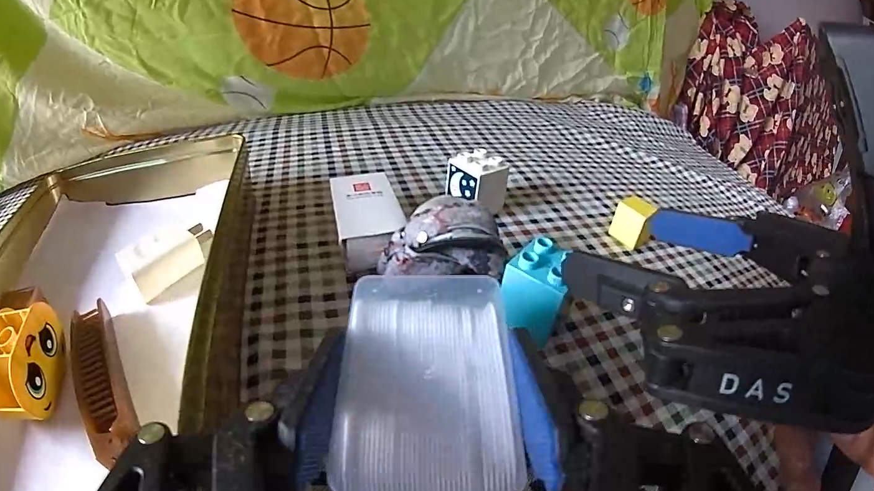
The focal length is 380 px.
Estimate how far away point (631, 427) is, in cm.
6.9
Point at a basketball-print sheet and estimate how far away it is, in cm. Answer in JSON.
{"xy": [301, 3], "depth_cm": 33.2}
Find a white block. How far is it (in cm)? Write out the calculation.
Location: (478, 180)
Edge pixels: (446, 163), (506, 189)
Size in pixels = √((506 − 446)² + (189 − 163)²) = 65 px
Real size ≈ 4.6 cm
Distance = focal length × real size ÷ size in pixels = 380 × 4.6 ÷ 65 = 26.9 cm
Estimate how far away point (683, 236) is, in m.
0.166
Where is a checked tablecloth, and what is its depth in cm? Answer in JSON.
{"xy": [562, 140], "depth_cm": 42.2}
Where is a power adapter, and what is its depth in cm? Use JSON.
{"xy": [164, 258], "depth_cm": 17.5}
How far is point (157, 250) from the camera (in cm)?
17.7
